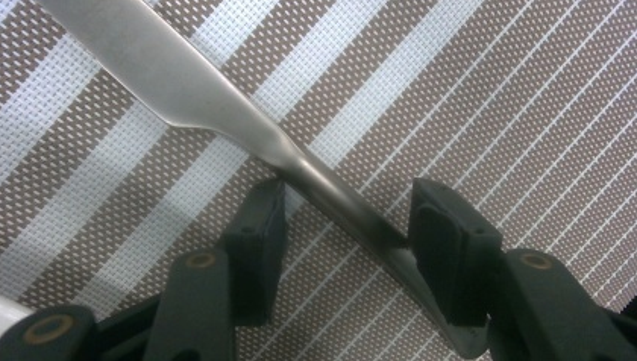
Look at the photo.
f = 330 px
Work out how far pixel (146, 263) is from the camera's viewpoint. approximately 0.106 metres
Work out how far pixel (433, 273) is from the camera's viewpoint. approximately 0.081 metres
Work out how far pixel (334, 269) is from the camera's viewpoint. approximately 0.121 metres
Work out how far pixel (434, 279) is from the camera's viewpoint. approximately 0.080 metres
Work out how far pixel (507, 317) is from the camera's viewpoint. approximately 0.062 metres
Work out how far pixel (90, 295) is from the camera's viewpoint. approximately 0.105 metres
